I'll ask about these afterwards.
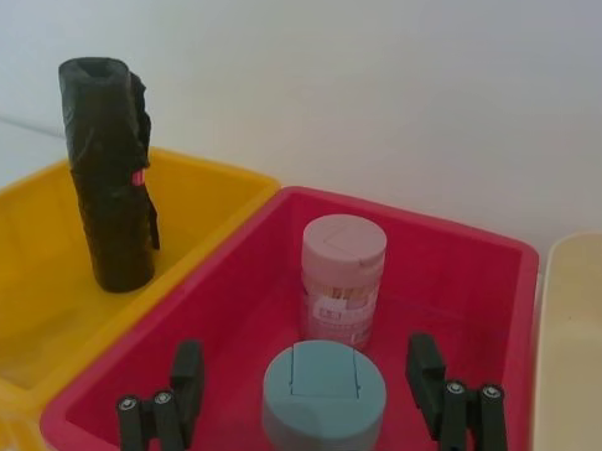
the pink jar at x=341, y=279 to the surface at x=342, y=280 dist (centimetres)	0.1
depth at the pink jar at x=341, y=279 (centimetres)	27.9
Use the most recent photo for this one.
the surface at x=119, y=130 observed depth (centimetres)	29.8
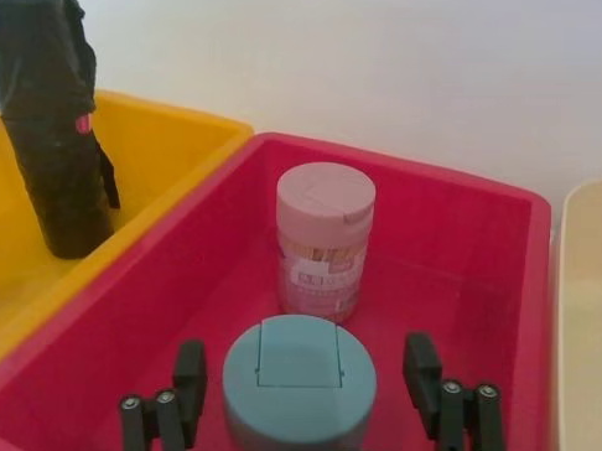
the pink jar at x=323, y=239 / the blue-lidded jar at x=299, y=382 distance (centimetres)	9.7
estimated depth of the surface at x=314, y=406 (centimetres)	14.5
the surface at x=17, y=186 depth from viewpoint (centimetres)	35.2
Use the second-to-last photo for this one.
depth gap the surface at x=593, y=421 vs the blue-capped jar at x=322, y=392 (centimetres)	9.9
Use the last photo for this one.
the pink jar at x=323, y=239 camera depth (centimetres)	23.7
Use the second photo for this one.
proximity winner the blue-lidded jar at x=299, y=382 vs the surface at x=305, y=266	blue-lidded jar at x=299, y=382
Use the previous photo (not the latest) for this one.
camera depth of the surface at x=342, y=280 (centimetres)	28.0
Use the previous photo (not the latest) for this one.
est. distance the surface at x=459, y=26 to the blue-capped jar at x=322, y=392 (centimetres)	29.0
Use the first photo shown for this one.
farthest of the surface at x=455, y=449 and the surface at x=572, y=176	surface at x=572, y=176
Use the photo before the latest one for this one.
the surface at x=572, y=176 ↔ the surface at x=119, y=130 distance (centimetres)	32.9
